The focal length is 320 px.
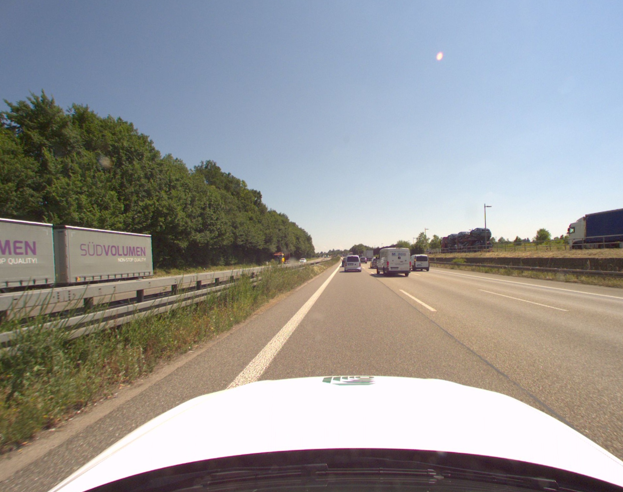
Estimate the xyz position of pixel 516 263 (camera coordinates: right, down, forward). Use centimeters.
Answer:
(2006, 165, 2892)

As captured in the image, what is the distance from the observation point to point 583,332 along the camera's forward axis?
5743mm

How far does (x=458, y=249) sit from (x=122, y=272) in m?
51.7

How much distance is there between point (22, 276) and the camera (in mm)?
16883

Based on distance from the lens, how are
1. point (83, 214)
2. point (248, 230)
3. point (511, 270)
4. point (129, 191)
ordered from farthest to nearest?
1. point (248, 230)
2. point (129, 191)
3. point (83, 214)
4. point (511, 270)

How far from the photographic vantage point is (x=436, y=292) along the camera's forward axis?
43.4 ft

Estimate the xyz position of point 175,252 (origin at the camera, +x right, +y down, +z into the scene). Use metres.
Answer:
(-20.37, 1.03, 50.75)

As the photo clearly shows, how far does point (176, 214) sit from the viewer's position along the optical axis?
44.0 meters

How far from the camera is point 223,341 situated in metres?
6.07

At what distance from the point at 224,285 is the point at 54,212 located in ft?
93.7

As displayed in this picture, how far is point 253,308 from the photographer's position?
9.97 meters

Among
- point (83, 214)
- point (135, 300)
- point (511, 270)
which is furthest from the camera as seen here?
point (83, 214)

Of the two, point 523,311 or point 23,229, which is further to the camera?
point 23,229

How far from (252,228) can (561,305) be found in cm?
7527

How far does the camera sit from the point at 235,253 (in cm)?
7624

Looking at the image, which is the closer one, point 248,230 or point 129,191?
point 129,191

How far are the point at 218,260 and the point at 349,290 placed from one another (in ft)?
184

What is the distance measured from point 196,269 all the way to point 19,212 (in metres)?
27.5

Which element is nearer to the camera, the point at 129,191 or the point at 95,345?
the point at 95,345

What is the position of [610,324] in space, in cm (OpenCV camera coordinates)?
(677, 175, 643)

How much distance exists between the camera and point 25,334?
12.6 feet

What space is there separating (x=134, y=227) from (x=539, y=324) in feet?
135

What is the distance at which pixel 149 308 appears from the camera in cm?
670
